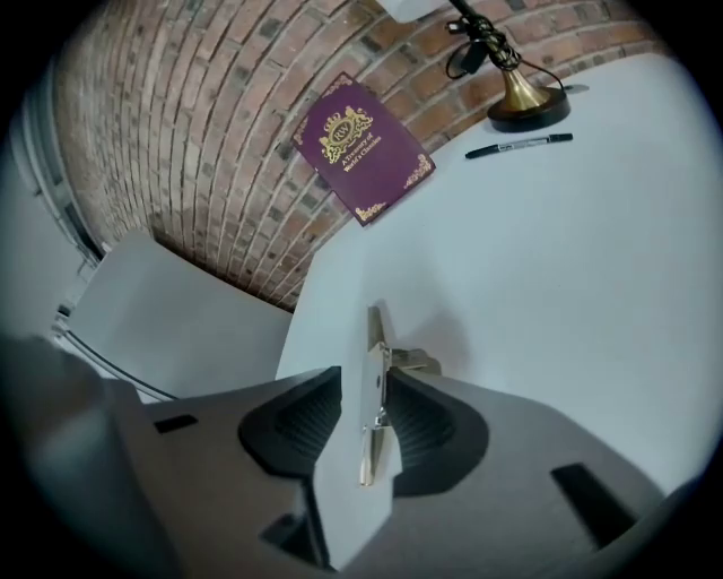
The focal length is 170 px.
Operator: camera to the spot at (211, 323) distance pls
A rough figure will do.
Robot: I'd say 52 cm.
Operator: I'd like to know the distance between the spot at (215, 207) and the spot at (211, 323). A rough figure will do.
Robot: They're about 42 cm apart.
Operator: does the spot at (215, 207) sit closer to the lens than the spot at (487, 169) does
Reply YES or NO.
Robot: NO.
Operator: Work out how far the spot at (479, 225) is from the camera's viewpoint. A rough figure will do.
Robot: The camera is 14 cm from the spot at (479, 225).
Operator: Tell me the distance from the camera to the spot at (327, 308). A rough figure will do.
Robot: I'd estimate 30 cm.
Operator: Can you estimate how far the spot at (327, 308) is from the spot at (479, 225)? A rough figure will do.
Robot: Roughly 25 cm.
